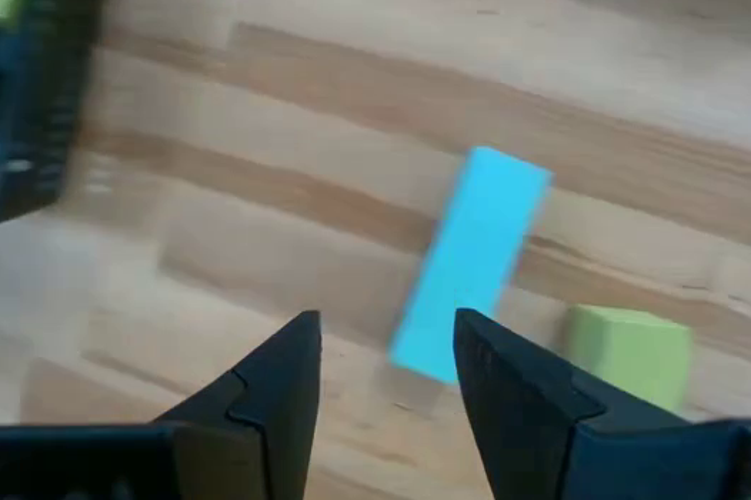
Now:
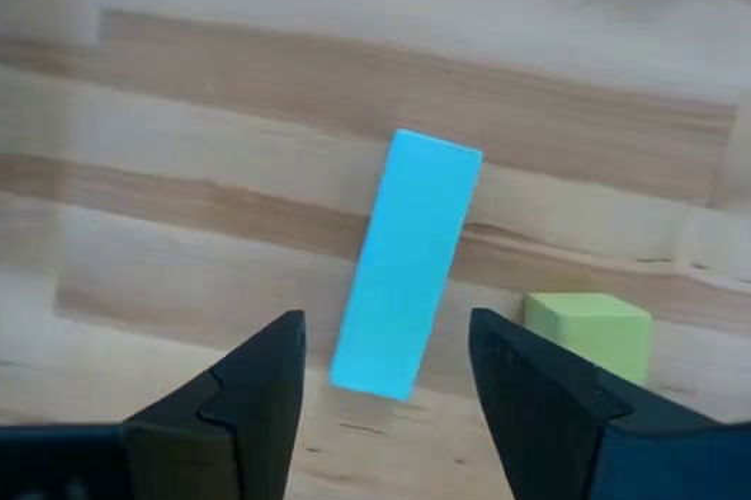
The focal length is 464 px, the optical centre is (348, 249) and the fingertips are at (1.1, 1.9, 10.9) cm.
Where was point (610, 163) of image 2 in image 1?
[660, 196]
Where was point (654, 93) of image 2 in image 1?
[704, 138]
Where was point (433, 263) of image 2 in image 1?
[491, 265]
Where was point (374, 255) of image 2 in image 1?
[441, 253]
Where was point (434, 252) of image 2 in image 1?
[494, 255]
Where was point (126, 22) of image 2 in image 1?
[255, 34]
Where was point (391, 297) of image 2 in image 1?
[455, 290]
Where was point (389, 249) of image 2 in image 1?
[458, 247]
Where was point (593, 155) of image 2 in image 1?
[646, 187]
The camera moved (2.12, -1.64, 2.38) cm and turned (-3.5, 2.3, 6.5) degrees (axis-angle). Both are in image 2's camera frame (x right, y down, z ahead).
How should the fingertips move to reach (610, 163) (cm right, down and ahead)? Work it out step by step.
Match in image 1: (660, 196)
Lens distortion: small
Without the rotation = (660, 196) rotated by (3.5, -2.3, -6.5) degrees = (628, 135)
Disparity in y = 135 - 163 = -28 px
Pixels from centre = 135 - 249 = -114 px
Depth = (focal length · move down - pixels from centre · move ahead) / disparity = (464 · (-1.64) - (-114) · 2.38) / (-28) = (-760.96 - (-271.32)) / (-28) = -489.64 / (-28) = 17.5 cm
Right of the camera = (x - centre x) · depth / focal length = (610 - 348) · 17.5 / 464 = 9.9 cm
Down from the camera = (y - centre y) · depth / focal length = (163 - 249) · 17.5 / 464 = -3.2 cm
From the fingertips = (right, down, depth) - fingertips = (9.9, -3.2, 17.5) - (1.1, 1.9, 10.9) = (8.8, -5.1, 6.6) cm
Between the fingers? no
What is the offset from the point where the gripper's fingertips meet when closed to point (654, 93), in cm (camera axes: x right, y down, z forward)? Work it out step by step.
Match in image 1: (704, 138)
Lens distortion: small
Without the rotation = (704, 138) rotated by (3.5, -2.3, -6.5) degrees = (666, 73)
Disparity in y = 73 - 93 = -20 px
Pixels from centre = 73 - 249 = -176 px
Depth = (focal length · move down - pixels from centre · move ahead) / disparity = (464 · (-1.64) - (-176) · 2.38) / (-20) = (-760.96 - (-418.88)) / (-20) = -342.08 / (-20) = 17.1 cm
Right of the camera = (x - centre x) · depth / focal length = (654 - 348) · 17.1 / 464 = 11.3 cm
Down from the camera = (y - centre y) · depth / focal length = (93 - 249) · 17.1 / 464 = -5.7 cm
From the fingertips = (right, down, depth) - fingertips = (11.3, -5.7, 17.1) - (1.1, 1.9, 10.9) = (10.2, -7.6, 6.2) cm
Between the fingers? no
